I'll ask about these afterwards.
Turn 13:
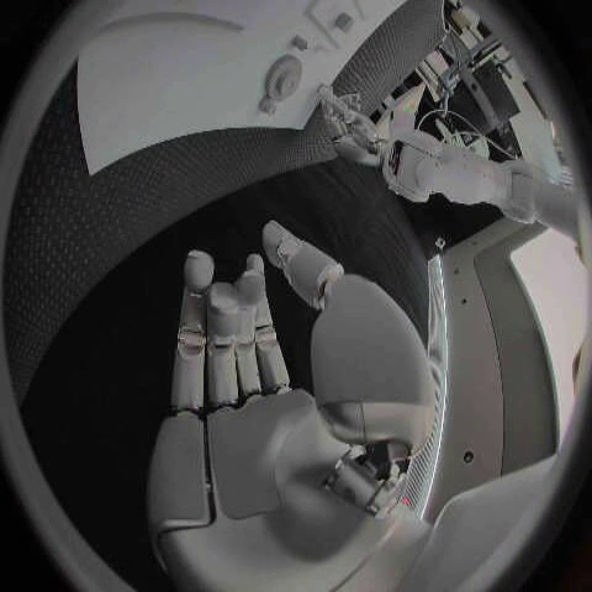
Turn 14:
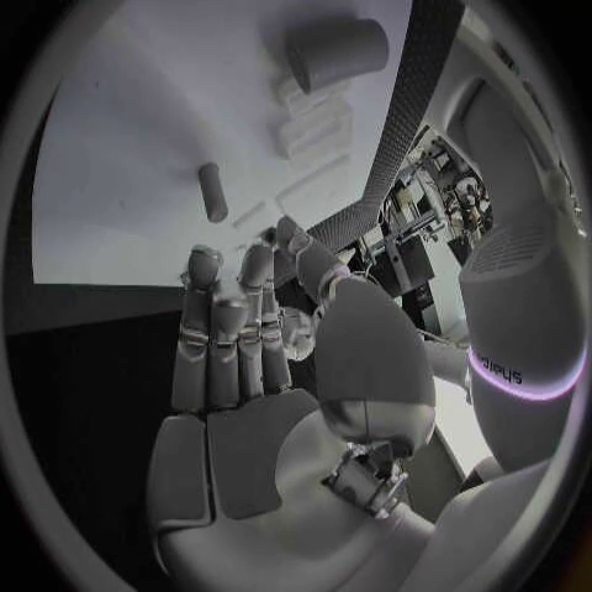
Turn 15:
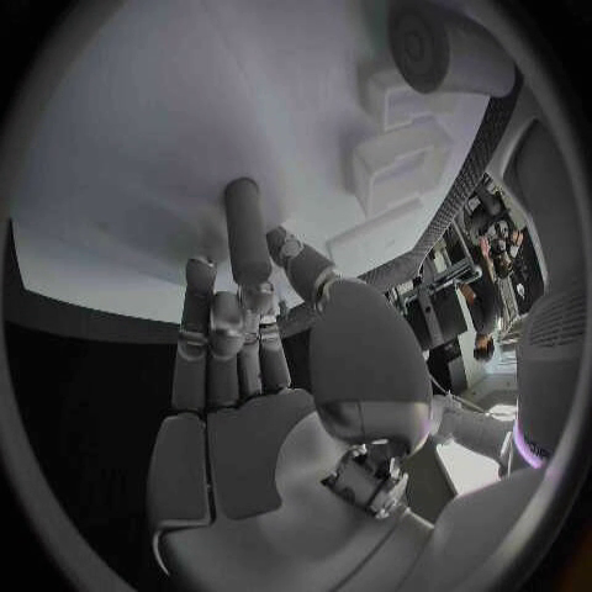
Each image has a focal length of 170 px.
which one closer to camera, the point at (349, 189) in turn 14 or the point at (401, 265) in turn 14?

The point at (349, 189) in turn 14

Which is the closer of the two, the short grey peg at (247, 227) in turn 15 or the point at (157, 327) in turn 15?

The short grey peg at (247, 227) in turn 15

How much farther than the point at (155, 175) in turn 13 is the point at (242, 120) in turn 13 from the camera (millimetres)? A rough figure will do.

40 mm

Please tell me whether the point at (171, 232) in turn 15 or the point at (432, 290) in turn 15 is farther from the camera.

The point at (432, 290) in turn 15

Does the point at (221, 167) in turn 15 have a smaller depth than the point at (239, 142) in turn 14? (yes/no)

Yes

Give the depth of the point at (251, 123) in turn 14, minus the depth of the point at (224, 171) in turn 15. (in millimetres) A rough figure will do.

36 mm

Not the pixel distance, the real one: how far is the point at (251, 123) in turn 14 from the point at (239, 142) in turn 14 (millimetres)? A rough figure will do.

16 mm

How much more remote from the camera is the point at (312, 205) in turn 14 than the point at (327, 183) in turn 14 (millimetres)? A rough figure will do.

45 mm

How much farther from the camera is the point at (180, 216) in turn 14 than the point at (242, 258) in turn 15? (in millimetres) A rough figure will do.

78 mm

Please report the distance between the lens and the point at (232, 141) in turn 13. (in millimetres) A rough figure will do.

209 mm

